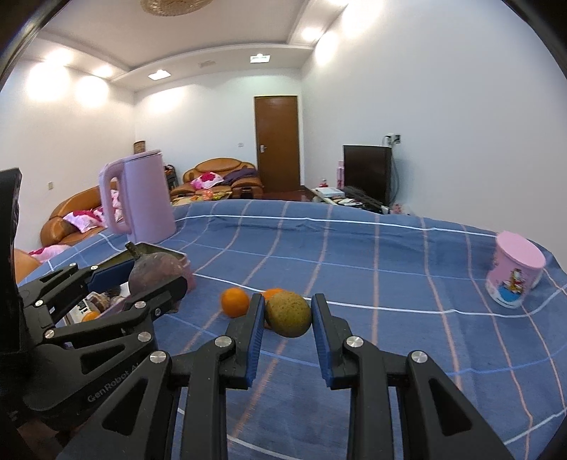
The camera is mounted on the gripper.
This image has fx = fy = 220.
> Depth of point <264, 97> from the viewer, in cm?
364.5 centimetres
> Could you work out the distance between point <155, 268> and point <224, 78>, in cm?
476.2 centimetres
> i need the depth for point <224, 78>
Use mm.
3332 millimetres
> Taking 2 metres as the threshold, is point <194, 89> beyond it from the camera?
yes
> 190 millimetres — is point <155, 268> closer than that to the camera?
yes
